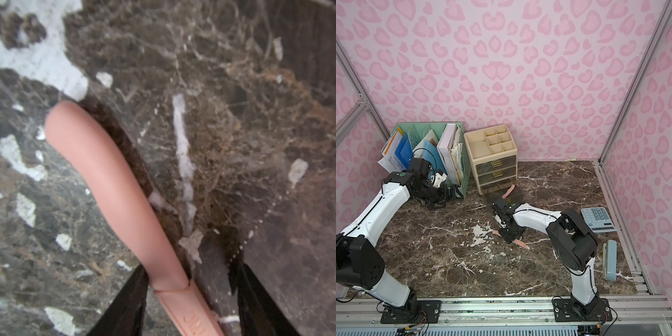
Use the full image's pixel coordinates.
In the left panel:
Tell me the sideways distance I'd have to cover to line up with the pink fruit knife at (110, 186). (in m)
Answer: 0.031 to the left
